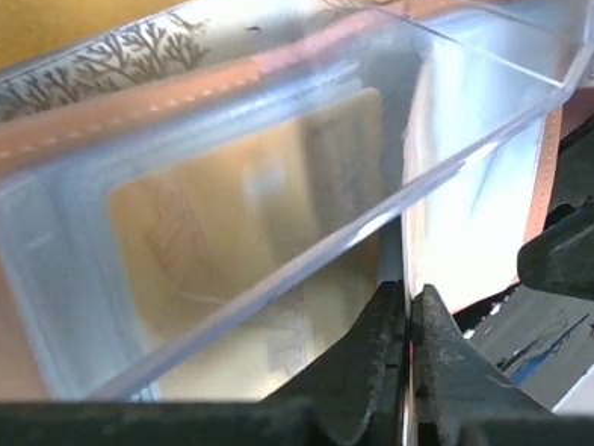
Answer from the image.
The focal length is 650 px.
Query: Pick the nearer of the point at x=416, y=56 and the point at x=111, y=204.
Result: The point at x=111, y=204.
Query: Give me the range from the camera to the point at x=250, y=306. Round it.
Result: 6 inches.
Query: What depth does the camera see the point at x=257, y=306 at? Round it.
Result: 6 inches.
